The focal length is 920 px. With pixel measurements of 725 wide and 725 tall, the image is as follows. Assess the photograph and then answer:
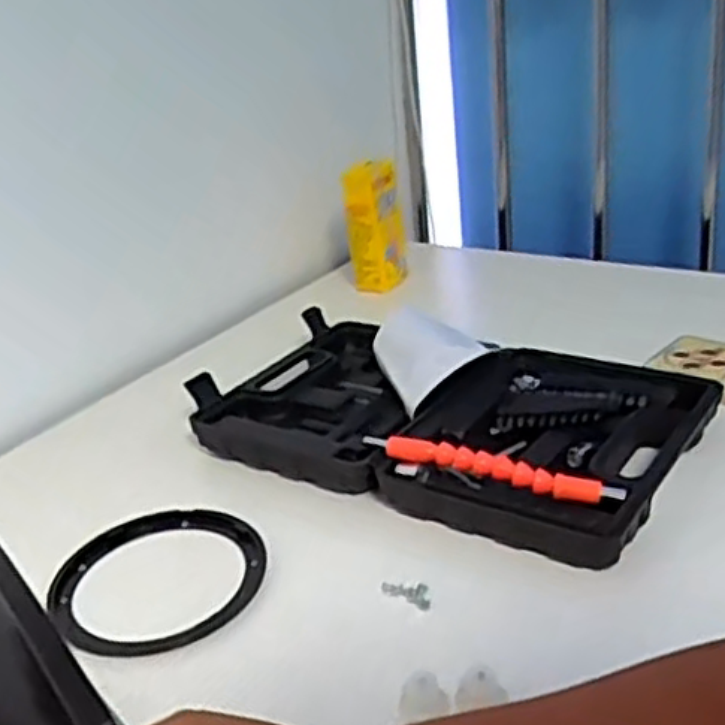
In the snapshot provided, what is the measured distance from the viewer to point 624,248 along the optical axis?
4.791ft

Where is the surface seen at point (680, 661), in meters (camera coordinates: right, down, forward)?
(0.130, 0.122, 0.382)

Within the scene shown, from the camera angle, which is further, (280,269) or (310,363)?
(280,269)

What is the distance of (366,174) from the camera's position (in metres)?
1.007

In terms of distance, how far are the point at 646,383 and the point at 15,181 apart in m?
0.769

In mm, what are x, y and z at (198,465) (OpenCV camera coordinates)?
(-129, 81, 715)

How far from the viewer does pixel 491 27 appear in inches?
43.87

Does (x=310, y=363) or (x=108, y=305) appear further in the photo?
(x=108, y=305)

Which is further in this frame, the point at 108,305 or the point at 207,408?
the point at 108,305

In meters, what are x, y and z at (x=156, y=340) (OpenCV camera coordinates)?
(-0.272, -0.030, 1.201)

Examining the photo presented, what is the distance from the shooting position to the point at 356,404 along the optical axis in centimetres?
73.7

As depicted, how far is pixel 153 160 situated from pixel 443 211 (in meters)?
0.662

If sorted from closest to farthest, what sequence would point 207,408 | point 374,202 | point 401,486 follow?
point 401,486
point 207,408
point 374,202

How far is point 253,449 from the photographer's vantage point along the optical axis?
0.686 m

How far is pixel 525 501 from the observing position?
22.53 inches

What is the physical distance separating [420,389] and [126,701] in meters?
0.305

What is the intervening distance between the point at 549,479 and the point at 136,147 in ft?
2.199

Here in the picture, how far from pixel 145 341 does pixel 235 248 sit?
0.191 meters

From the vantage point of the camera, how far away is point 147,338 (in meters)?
1.197

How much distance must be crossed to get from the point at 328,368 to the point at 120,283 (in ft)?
1.500

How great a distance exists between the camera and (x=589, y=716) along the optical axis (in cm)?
36.0

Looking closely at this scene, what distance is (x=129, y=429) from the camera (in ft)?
2.538

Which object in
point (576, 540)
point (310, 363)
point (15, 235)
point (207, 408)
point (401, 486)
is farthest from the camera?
point (15, 235)
